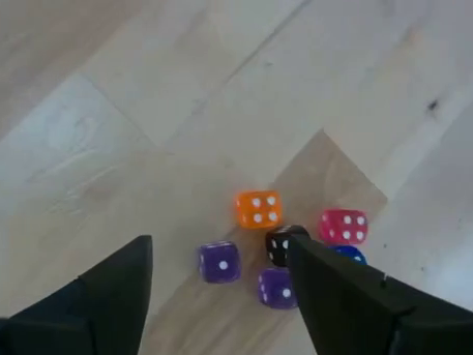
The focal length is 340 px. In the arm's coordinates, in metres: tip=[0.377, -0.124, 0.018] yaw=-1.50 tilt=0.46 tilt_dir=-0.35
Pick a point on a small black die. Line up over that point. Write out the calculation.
Small black die: at (277, 237)
Where the gripper would land: (212, 243)
Error right in the image: about 0.025 m
Error up in the image: about 0.001 m
Image right, in the arm's axes = (cos(yaw), sin(yaw)) = (cos(-1.50), sin(-1.50)) = (0.071, -0.997)
Image up, in the arm's axes = (-sin(yaw), cos(yaw)) = (0.997, 0.071)
Move = error right * image right + error up * image up = 0.025 * (0.071, -0.997) + 0.001 * (0.997, 0.071) = (0.003, -0.025) m
New position = tip + move = (0.377, -0.124) + (0.003, -0.025) = (0.380, -0.149) m
Length of the move = sqrt(0.003^2 + (-0.025)^2) = 0.025 m
Lined up before moving (within 0.02 m)? 0.025 >= 0.02, so no
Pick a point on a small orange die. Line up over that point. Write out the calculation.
Small orange die: at (257, 203)
Where the gripper would land: (212, 243)
Error right in the image: about 0.016 m
Error up in the image: about 0.015 m
Image right, in the arm's axes = (cos(yaw), sin(yaw)) = (cos(-1.50), sin(-1.50)) = (0.071, -0.997)
Image up, in the arm's axes = (-sin(yaw), cos(yaw)) = (0.997, 0.071)
Move = error right * image right + error up * image up = 0.016 * (0.071, -0.997) + 0.015 * (0.997, 0.071) = (0.016, -0.015) m
New position = tip + move = (0.377, -0.124) + (0.016, -0.015) = (0.393, -0.139) m
Length of the move = sqrt(0.016^2 + (-0.015)^2) = 0.022 m
Lined up before moving (within 0.02 m)? 0.022 >= 0.02, so no
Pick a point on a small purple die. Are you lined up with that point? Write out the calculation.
Small purple die: at (217, 254)
Where the gripper would land: (212, 243)
Error right in the image: about 0.001 m
Error up in the image: about -0.004 m
Image right, in the arm's axes = (cos(yaw), sin(yaw)) = (cos(-1.50), sin(-1.50)) = (0.071, -0.997)
Image up, in the arm's axes = (-sin(yaw), cos(yaw)) = (0.997, 0.071)
Move = error right * image right + error up * image up = 0.001 * (0.071, -0.997) + (-0.004) * (0.997, 0.071) = (-0.004, -0.001) m
New position = tip + move = (0.377, -0.124) + (-0.004, -0.001) = (0.373, -0.125) m
Length of the move = sqrt((-0.004)^2 + (-0.001)^2) = 0.004 m
Lined up (within 0.02 m)? 0.004 < 0.02, so yes
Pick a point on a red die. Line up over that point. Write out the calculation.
Red die: at (344, 224)
Where the gripper would land: (212, 243)
Error right in the image: about 0.053 m
Error up in the image: about 0.006 m
Image right, in the arm's axes = (cos(yaw), sin(yaw)) = (cos(-1.50), sin(-1.50)) = (0.071, -0.997)
Image up, in the arm's axes = (-sin(yaw), cos(yaw)) = (0.997, 0.071)
Move = error right * image right + error up * image up = 0.053 * (0.071, -0.997) + 0.006 * (0.997, 0.071) = (0.010, -0.052) m
New position = tip + move = (0.377, -0.124) + (0.010, -0.052) = (0.387, -0.176) m
Length of the move = sqrt(0.010^2 + (-0.052)^2) = 0.053 m
Lined up before moving (within 0.02 m)? 0.053 >= 0.02, so no
